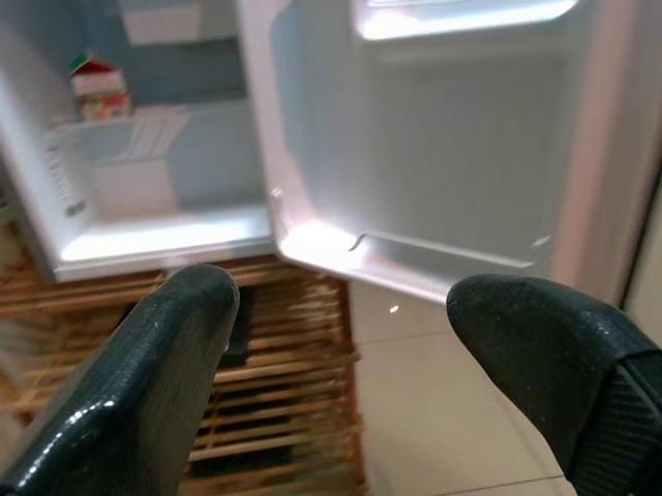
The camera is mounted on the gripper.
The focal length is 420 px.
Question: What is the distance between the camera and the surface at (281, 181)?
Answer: 0.434 meters.

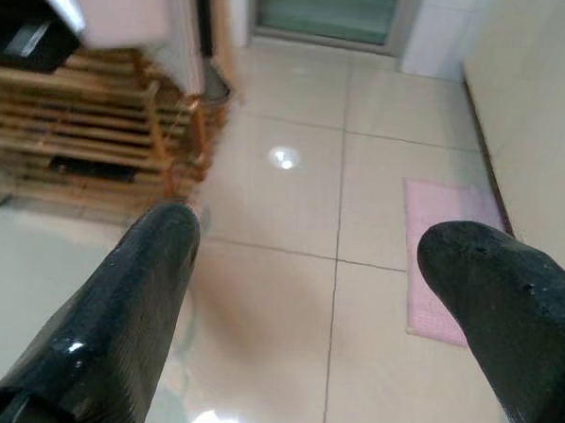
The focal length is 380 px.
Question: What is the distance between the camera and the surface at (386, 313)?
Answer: 0.873 meters.

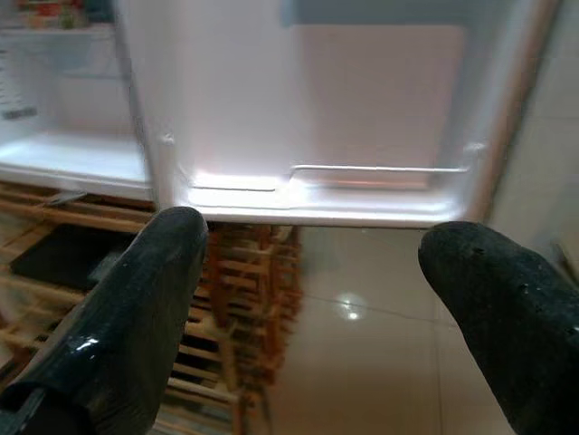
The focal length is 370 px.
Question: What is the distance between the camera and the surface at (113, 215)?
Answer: 0.525 meters.

